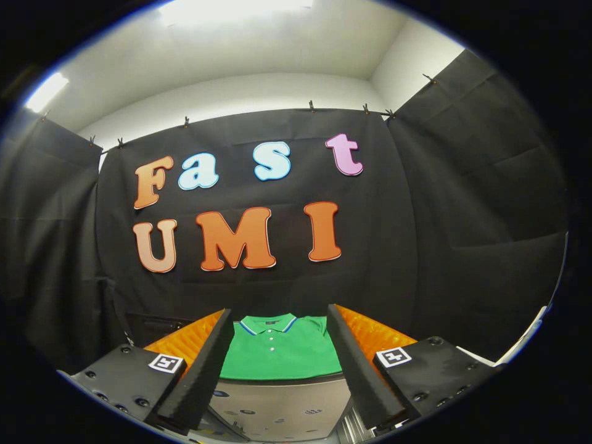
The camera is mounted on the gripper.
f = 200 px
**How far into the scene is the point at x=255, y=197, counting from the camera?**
0.967 m

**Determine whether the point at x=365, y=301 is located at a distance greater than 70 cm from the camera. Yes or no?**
Yes

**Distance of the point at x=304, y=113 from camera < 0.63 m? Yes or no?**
No

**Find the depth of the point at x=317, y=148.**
1.053 m

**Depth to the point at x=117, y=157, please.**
0.896 m

